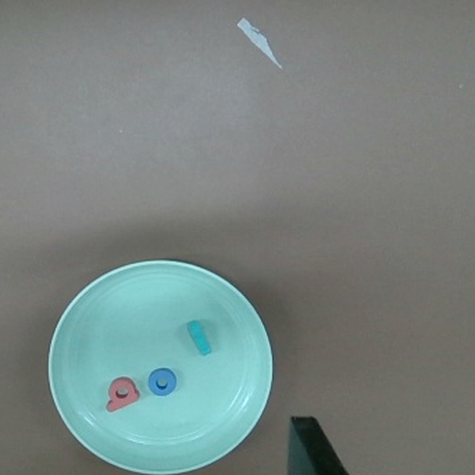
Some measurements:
How far from the camera would you say the green plate is? [millimeters]

I'd estimate 492 mm.

I'd like to know the width of the green plate. [millimeters]

About 197 mm across.

